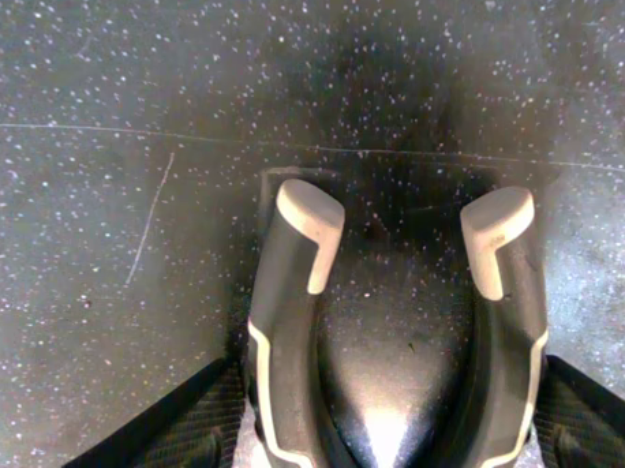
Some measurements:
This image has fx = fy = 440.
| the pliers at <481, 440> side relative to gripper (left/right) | Right |
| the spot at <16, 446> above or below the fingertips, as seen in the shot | Below |
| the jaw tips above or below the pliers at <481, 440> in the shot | Above |
